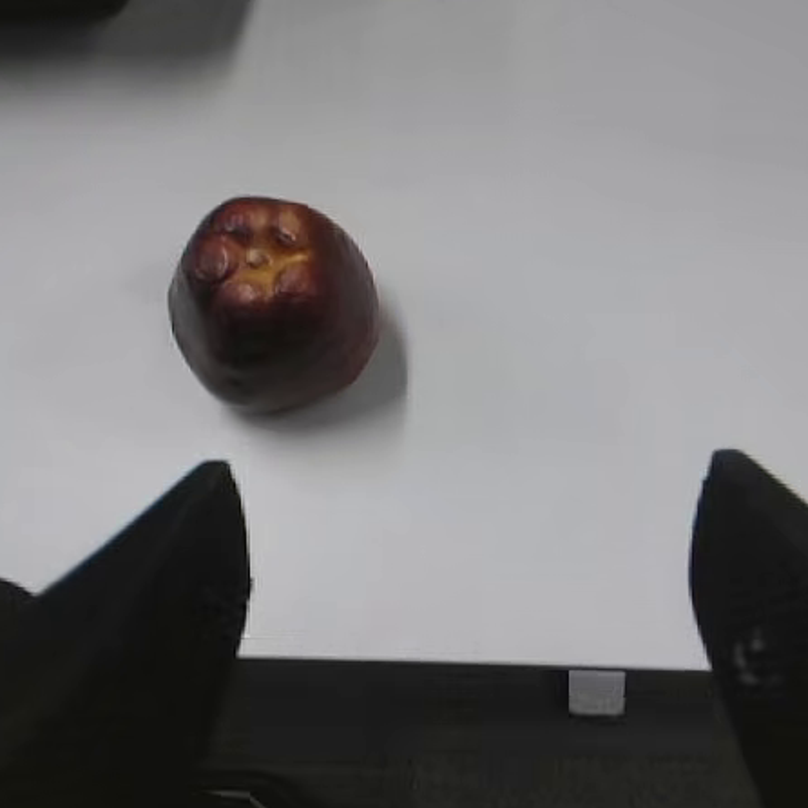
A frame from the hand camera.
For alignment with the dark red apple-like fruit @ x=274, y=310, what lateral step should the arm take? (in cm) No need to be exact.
6 to the left
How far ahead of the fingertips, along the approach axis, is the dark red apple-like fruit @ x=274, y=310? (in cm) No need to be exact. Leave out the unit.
14
